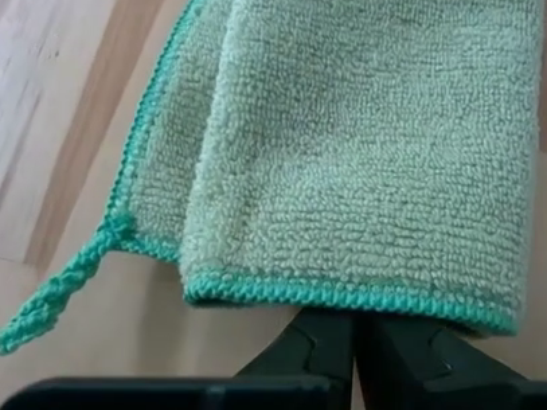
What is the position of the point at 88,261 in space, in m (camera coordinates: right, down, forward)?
(-0.041, 0.013, 0.103)

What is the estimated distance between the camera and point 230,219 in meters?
0.09

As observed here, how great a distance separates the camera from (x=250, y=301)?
86mm

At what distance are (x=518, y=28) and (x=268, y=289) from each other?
8.6cm

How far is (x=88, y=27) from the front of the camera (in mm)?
131

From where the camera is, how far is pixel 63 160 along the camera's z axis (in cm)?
12.0

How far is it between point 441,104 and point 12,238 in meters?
0.11

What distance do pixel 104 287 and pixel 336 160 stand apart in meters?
0.06

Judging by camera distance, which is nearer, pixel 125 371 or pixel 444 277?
pixel 444 277

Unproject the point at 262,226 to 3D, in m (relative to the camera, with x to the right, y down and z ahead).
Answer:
(-0.002, 0.004, 0.088)

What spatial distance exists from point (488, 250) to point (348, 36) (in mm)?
58

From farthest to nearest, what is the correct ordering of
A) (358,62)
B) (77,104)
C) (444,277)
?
(77,104) > (358,62) > (444,277)

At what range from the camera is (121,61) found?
127 millimetres

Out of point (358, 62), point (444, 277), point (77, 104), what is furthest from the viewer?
point (77, 104)

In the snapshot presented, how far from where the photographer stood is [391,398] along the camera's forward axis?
0.07m

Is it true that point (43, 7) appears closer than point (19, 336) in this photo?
No

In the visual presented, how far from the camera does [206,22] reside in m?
0.11

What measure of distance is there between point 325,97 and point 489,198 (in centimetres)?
4.2

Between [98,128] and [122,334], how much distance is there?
5.4 cm

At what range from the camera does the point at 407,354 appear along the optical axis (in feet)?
0.21

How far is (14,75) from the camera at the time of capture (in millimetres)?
127

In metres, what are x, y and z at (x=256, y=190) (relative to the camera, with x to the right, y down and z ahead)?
(-0.003, -0.003, 0.092)

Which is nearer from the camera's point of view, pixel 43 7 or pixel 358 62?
pixel 358 62
